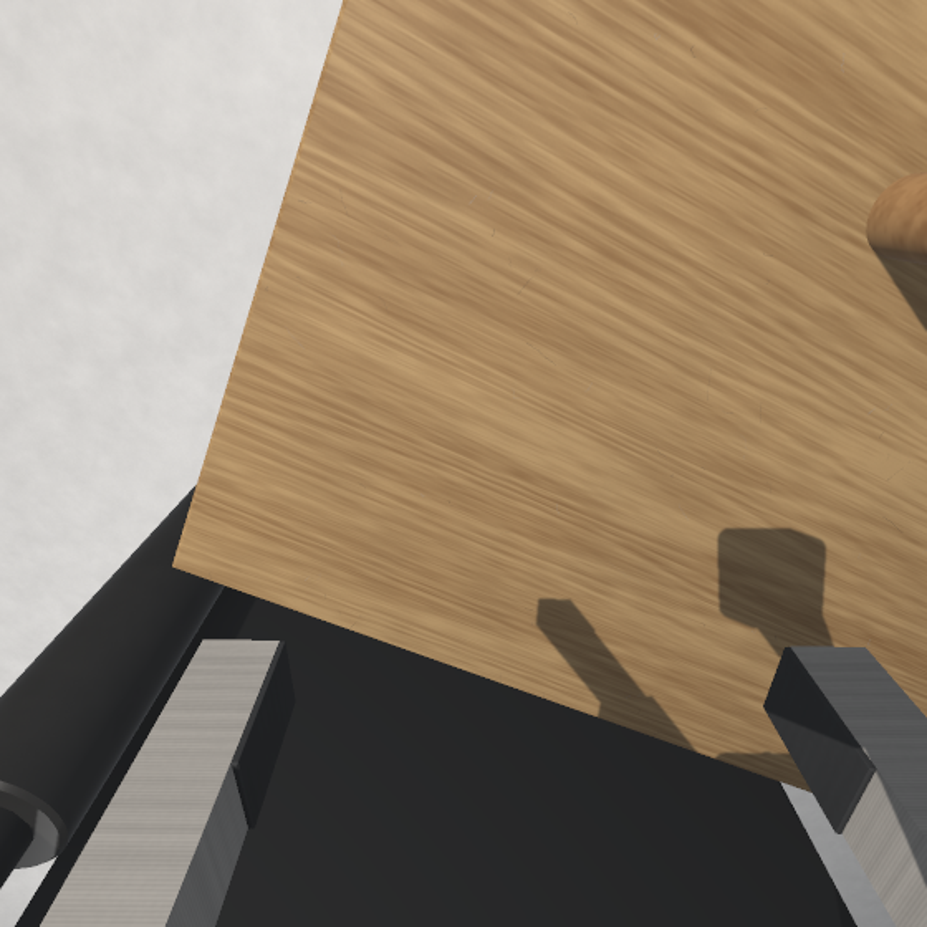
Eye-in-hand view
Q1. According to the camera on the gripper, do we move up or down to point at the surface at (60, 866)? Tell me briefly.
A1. Down, in its own frame.

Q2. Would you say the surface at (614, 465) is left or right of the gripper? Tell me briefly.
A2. It's right for the surface at (614, 465).

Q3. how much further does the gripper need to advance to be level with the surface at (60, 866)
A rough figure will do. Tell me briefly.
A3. Approximately 5 inches.

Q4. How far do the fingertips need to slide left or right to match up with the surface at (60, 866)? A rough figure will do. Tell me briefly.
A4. 10 inches to the left to line up with the surface at (60, 866).

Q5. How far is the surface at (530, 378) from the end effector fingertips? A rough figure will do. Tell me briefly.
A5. About 6 inches straight-line.

